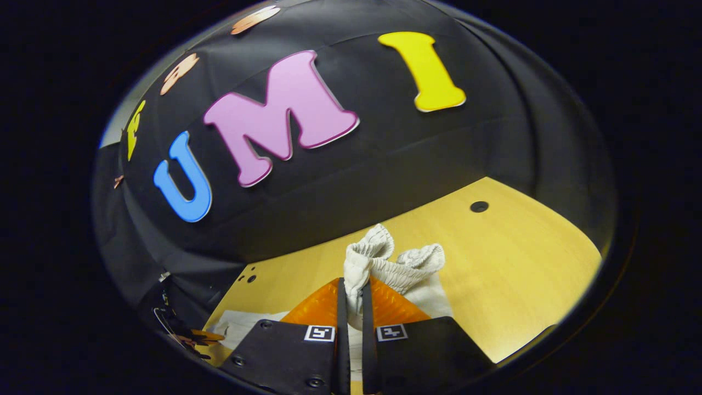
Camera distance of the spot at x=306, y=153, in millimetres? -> 427
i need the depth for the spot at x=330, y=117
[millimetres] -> 382
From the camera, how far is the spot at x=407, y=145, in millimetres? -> 428
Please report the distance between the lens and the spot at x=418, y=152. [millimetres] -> 440
